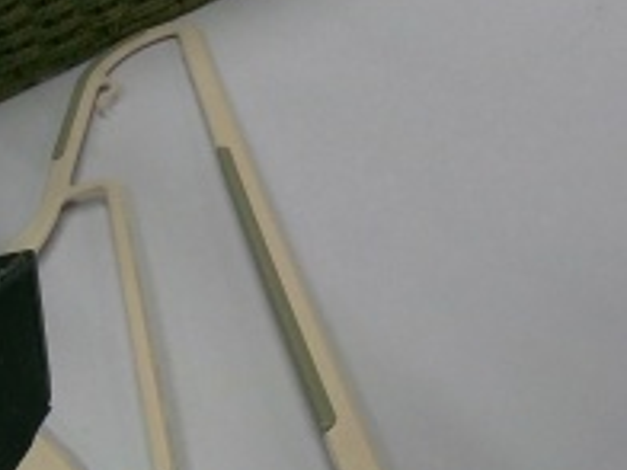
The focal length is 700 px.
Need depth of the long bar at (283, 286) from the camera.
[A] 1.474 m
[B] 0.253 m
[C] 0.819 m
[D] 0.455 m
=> B
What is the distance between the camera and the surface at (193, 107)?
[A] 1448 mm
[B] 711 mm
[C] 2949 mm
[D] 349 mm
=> D
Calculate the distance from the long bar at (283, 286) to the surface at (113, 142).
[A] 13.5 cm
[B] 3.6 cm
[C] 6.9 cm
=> A
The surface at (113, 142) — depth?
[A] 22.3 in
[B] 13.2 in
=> B
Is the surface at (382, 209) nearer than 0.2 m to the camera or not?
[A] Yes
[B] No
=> B
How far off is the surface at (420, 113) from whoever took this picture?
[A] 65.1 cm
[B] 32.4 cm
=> B
